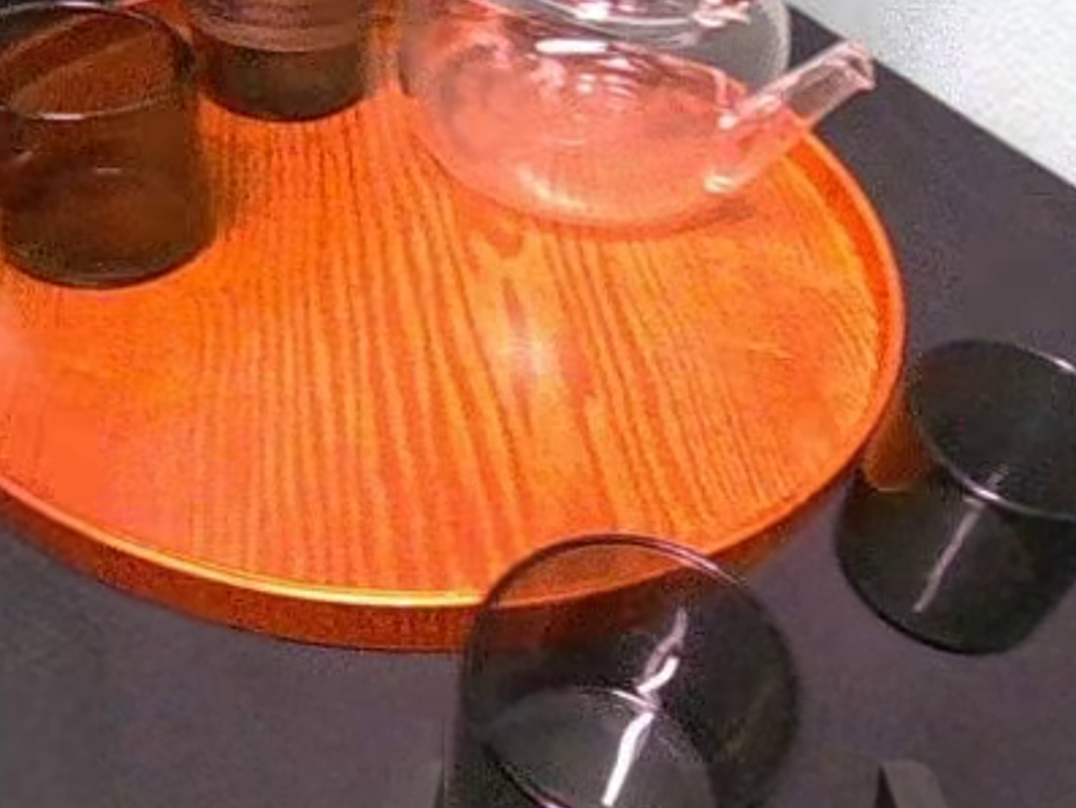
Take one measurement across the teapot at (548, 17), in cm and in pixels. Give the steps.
Physical span ≈ 13.3 cm
Edge pixels: (402, 17), (787, 17)
Span in the image = 787 − 402 = 385 px
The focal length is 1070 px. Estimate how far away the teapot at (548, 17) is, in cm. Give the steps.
Distance = focal length × physical span / span in the image = 1070 × 13.3 / 385 = 37.0 cm
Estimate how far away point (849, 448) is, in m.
0.310
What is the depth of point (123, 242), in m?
0.316
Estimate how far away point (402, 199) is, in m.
0.382
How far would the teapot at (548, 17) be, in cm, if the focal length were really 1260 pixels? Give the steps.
Distance = focal length × physical span / span in the image = 1260 × 13.3 / 385 = 43.5 cm
